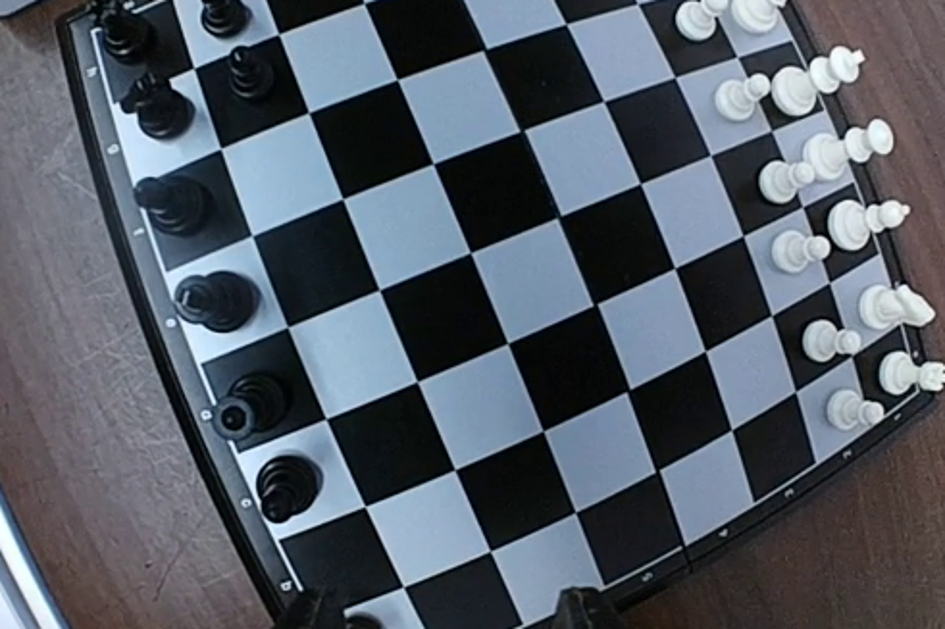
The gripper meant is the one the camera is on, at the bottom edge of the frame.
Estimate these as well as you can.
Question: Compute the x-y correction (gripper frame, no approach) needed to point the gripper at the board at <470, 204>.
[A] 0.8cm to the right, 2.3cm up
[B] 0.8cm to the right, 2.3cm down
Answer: [A] 0.8cm to the right, 2.3cm up

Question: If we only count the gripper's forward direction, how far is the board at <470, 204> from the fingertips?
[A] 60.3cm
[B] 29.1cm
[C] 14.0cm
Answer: [C] 14.0cm

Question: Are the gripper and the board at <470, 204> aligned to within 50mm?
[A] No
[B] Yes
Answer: [B] Yes

